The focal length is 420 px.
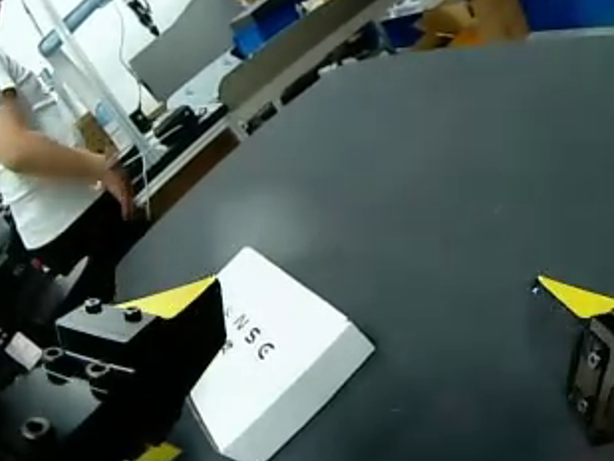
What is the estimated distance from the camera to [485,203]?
0.34m

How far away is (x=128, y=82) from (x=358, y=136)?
3036mm

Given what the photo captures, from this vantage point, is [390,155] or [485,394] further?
[390,155]

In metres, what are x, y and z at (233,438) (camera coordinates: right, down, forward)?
(-0.057, 0.150, 0.271)

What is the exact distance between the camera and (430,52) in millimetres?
671

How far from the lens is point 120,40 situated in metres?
2.90

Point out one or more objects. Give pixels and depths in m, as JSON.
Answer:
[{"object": "box", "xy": [281, 352], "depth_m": 0.307}]

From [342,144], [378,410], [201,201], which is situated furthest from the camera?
[201,201]

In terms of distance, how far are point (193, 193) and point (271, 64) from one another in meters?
1.29

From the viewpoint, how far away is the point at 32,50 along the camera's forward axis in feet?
8.67

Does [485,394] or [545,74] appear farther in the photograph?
[545,74]

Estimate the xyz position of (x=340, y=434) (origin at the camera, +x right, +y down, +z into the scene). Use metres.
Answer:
(0.017, 0.145, 0.271)

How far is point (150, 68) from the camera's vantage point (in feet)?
9.41

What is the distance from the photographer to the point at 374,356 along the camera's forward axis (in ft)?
0.99

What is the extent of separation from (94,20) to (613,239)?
11.750 feet

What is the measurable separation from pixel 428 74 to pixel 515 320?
0.48m

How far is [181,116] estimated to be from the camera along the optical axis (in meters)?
1.48

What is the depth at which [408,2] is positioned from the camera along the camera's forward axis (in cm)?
288.1
